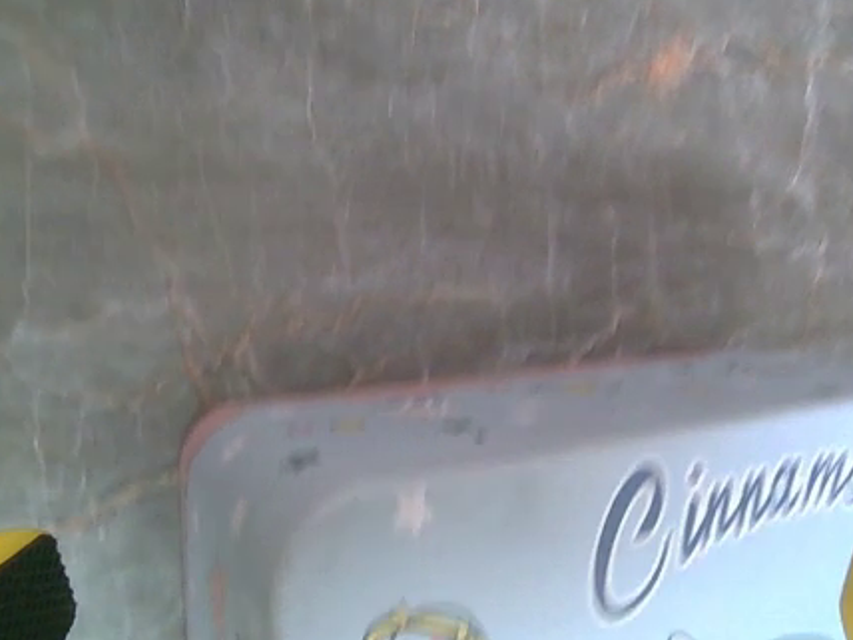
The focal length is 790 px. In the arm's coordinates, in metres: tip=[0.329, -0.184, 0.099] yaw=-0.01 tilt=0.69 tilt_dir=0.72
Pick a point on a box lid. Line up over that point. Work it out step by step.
Box lid: at (612, 595)
Spot straight below the gripper: (411, 543)
Error right in the image ≈ 0.035 m
Error up in the image ≈ -0.015 m
Image right, in the arm's axes = (cos(yaw), sin(yaw)) = (cos(-0.01), sin(-0.01)) = (1.000, -0.010)
Image up, in the arm's axes = (-sin(yaw), cos(yaw)) = (0.010, 1.000)
Move = error right · image right + error up · image up = 0.035 · (1.000, -0.010) + (-0.015) · (0.010, 1.000) = (0.035, -0.015) m
Goal = tip + move = (0.329, -0.184) + (0.035, -0.015) = (0.364, -0.199) m
Distance to move = √(0.035² + (-0.015)²) = 0.038 m
Already lined up (within 0.02 m)? 0.038 ≥ 0.02, so no
